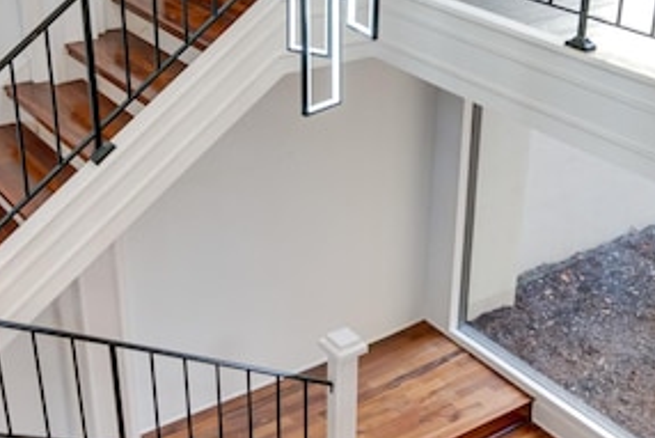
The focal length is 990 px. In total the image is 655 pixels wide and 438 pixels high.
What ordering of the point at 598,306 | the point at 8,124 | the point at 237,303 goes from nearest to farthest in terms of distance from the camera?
the point at 8,124, the point at 237,303, the point at 598,306

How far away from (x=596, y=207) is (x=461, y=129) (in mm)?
1686

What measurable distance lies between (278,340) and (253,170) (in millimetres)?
1205

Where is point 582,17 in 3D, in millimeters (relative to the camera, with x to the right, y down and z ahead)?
(854, -673, 3306)

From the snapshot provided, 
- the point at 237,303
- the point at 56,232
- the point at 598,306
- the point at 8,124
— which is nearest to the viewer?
the point at 56,232

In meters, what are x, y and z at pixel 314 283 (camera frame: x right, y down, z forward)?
(-0.08, 0.41, 6.33)

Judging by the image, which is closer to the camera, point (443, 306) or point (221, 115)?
point (221, 115)

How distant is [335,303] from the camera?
6511 millimetres

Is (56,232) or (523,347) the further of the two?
(523,347)

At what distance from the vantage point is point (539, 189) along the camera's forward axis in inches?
277

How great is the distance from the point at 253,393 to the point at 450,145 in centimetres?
202

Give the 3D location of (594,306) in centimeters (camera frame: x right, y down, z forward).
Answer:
(191, 62, 706)

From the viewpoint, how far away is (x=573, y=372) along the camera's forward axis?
6.48 meters

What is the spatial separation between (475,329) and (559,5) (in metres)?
3.43

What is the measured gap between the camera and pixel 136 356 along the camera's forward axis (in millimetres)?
5602

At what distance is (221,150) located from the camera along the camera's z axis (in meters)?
5.52

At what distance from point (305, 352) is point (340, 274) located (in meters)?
0.56

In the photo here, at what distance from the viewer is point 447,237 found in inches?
261

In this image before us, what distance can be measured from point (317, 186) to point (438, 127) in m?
0.97

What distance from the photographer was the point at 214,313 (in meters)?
5.88

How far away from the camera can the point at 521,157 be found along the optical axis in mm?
6606

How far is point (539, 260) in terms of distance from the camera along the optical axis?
7315 mm

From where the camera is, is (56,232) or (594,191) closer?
(56,232)
